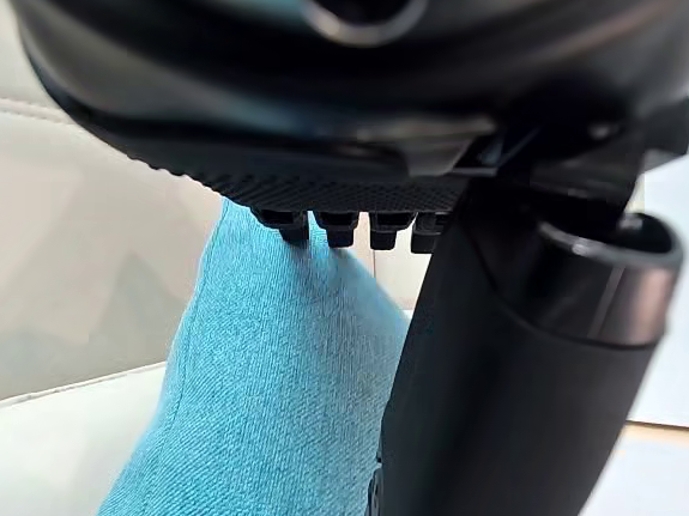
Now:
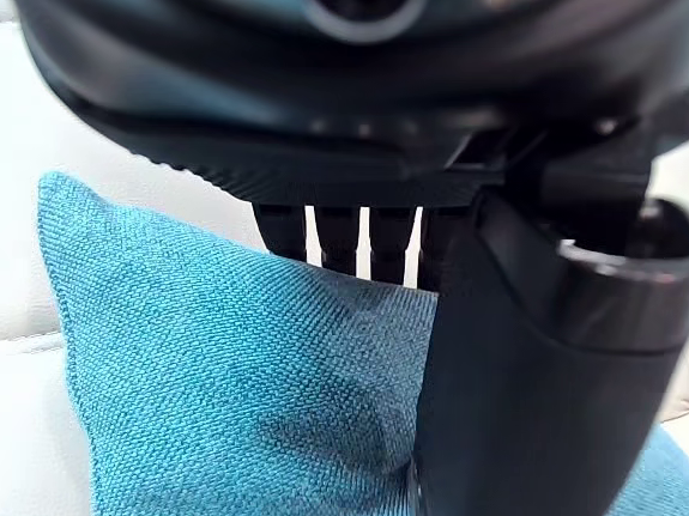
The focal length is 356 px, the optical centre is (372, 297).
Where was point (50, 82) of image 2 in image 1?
on the gripper
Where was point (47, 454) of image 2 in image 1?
out of view
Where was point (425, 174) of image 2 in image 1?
on the gripper
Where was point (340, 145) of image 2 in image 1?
on the gripper
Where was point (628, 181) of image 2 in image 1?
on the gripper
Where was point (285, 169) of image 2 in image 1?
on the gripper
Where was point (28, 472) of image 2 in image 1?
out of view
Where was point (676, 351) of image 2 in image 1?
on the gripper
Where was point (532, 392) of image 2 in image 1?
on the gripper
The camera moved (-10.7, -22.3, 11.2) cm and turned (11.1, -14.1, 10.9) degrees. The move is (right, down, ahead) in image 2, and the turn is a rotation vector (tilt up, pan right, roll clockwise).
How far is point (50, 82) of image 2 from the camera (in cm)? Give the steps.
Match in image 1: it moves with the camera, so can't triangulate
Depth ≈ 5.0 cm
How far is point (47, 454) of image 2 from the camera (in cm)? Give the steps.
Match in image 1: out of view, so can't triangulate
Depth ≈ 17.2 cm
